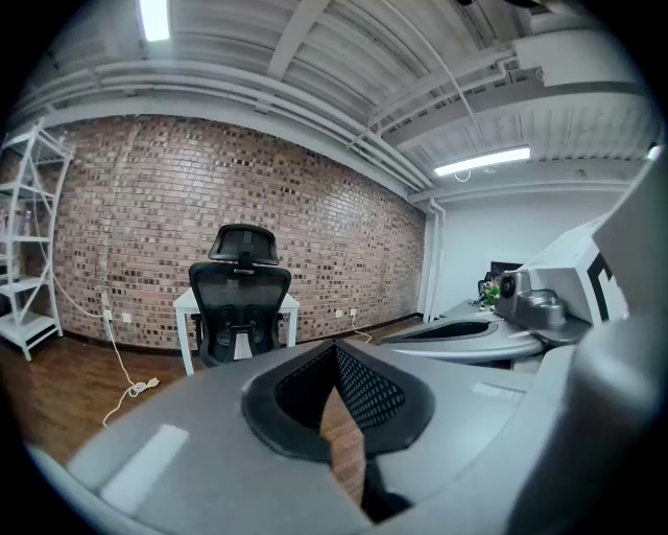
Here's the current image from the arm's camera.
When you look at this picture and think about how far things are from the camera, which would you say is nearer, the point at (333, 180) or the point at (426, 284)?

point at (333, 180)

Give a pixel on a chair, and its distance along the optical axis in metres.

(241, 297), 0.76 m

